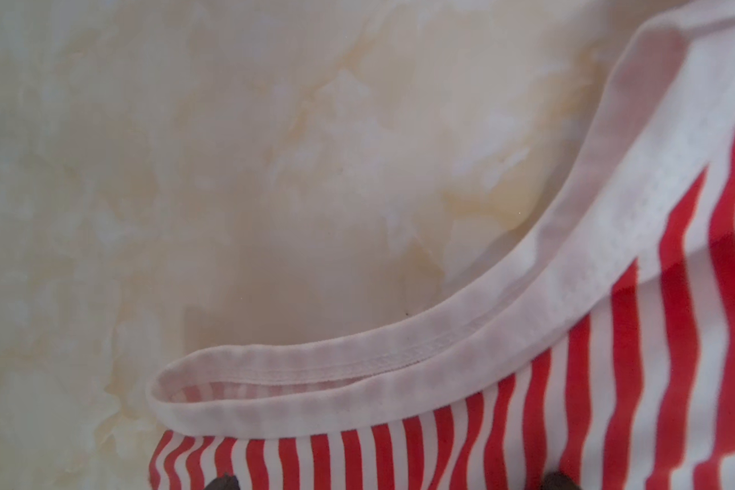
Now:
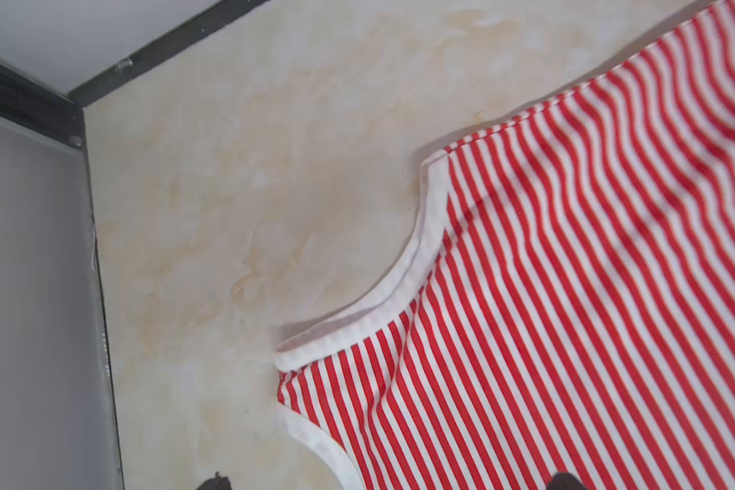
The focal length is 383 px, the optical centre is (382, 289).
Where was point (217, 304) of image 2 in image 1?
[81, 454]
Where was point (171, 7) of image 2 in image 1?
out of view
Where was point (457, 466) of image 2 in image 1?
out of view
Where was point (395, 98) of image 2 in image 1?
[363, 8]
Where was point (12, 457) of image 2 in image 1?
out of view
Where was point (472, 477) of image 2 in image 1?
out of view
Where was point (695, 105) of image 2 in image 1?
out of view
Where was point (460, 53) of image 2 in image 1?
out of view
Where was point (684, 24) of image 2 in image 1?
out of view
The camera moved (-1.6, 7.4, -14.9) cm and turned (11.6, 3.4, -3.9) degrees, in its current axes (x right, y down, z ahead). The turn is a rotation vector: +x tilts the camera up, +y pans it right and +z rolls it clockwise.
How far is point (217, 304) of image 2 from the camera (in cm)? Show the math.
Match in image 1: (81, 454)
Lens distortion: small, but non-square pixels can throw off triangulation
Depth: about 28.4 cm
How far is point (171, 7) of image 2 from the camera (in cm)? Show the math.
Match in image 1: out of view, so can't triangulate
Depth: about 32.8 cm
